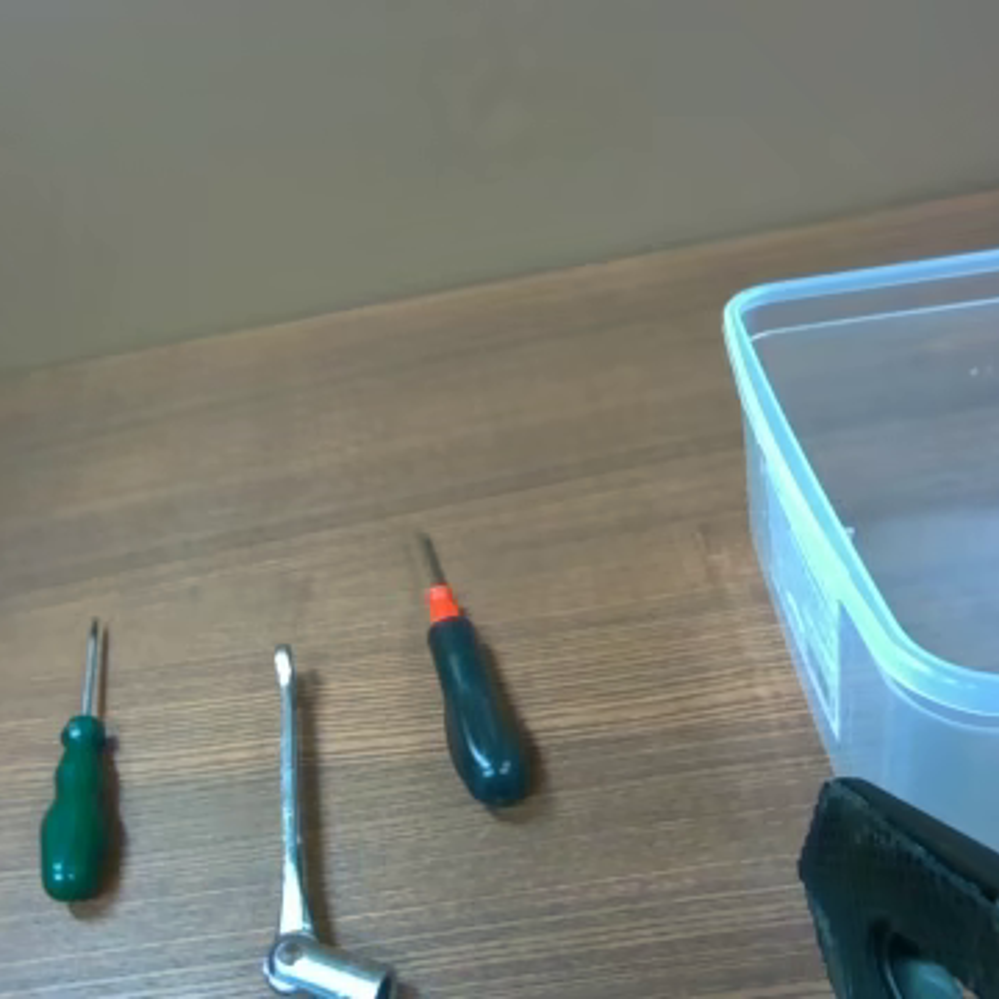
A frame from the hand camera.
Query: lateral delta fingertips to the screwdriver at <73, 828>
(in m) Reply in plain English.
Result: It comes to 0.100 m left.
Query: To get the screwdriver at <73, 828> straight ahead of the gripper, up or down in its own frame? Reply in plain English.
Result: Move the gripper down.
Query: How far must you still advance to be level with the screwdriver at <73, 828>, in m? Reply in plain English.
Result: Around 0.142 m to go.
